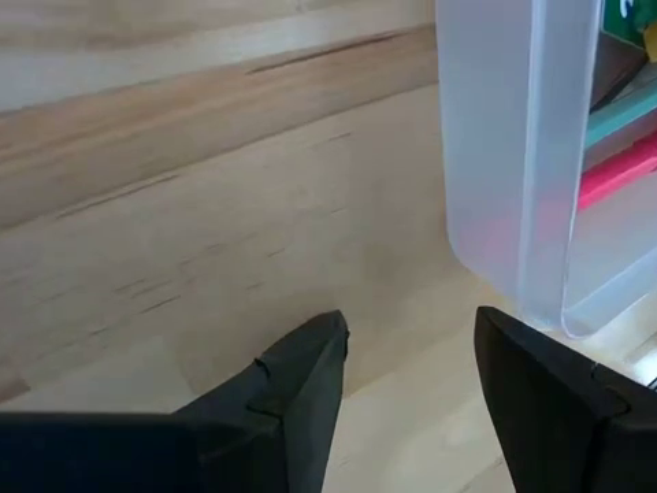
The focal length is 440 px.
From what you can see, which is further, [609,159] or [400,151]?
[609,159]

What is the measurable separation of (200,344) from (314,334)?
21 mm

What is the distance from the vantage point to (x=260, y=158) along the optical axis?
0.081 m

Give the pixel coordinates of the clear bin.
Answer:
[509, 178]

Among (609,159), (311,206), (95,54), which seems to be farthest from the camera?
(609,159)

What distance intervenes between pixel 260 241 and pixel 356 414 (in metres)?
0.063

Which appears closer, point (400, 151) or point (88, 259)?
point (88, 259)

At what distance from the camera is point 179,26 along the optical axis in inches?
2.69

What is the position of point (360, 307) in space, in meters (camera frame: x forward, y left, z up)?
(0.107, -0.008, -0.015)

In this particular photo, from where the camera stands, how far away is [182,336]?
0.082 m

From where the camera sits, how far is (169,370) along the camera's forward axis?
0.275 ft

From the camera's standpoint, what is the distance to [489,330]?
9.1 centimetres

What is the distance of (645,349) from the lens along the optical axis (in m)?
0.203

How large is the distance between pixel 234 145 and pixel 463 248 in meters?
0.067

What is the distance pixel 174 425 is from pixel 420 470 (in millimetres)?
134

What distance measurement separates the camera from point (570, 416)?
0.202 feet

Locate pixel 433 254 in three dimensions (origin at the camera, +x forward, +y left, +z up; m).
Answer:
(0.115, -0.028, -0.002)

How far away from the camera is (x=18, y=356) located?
0.237ft
